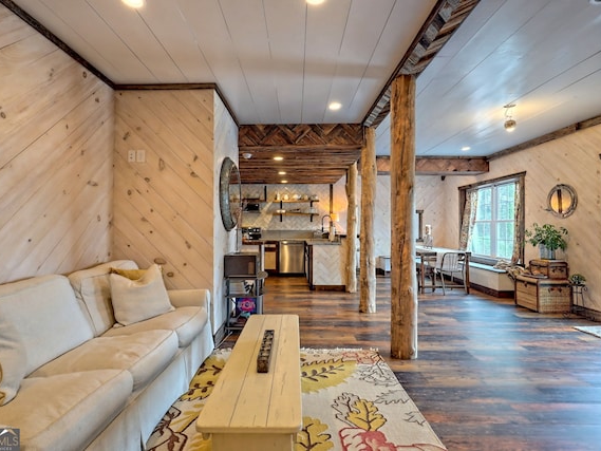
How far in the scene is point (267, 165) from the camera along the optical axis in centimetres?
650

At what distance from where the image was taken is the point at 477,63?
2.95m

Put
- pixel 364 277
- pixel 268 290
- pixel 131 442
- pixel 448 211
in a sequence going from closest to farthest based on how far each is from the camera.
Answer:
1. pixel 131 442
2. pixel 364 277
3. pixel 268 290
4. pixel 448 211

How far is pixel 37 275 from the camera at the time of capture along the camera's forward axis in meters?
2.29

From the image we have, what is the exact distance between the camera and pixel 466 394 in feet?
8.10

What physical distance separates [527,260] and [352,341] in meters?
4.13

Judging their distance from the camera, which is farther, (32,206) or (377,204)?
(377,204)

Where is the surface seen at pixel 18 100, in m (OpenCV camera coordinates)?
(-1.94, -0.85, 2.12)

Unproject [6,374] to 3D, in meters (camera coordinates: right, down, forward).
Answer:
(-1.30, 0.66, 1.37)

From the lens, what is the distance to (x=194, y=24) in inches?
92.1

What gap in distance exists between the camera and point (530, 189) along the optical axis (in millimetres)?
5690

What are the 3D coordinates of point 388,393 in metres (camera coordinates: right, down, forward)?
(0.66, 1.28, 2.45)

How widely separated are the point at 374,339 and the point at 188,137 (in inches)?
119

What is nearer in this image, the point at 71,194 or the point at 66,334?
the point at 66,334

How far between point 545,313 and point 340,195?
5.59 m

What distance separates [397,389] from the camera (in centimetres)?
251

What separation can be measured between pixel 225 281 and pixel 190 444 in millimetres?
2061

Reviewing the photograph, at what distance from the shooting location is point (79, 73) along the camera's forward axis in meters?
2.75

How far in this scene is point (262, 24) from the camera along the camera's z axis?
236 centimetres

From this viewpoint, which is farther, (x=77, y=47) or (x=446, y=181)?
(x=446, y=181)

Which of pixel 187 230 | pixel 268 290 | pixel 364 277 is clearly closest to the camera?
pixel 187 230

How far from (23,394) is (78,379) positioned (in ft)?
0.67

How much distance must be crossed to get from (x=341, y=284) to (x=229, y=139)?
361 cm
